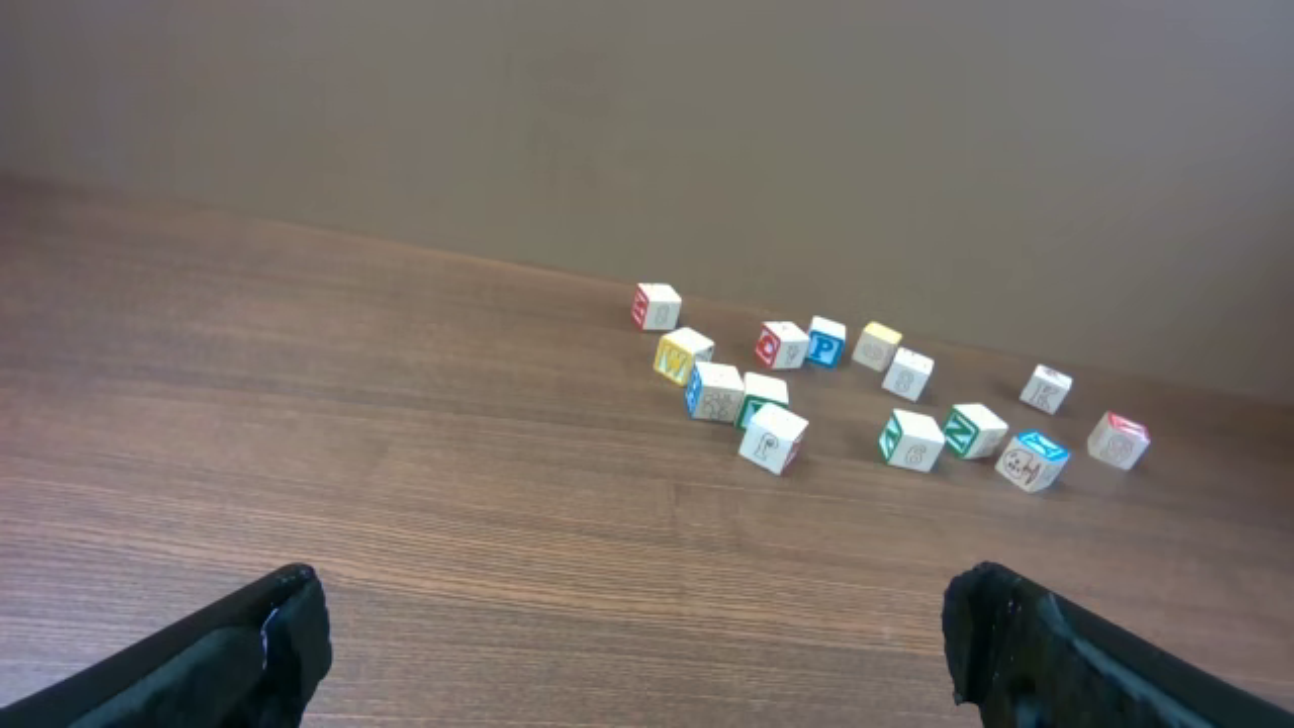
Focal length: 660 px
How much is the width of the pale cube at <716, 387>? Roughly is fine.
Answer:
4 cm.
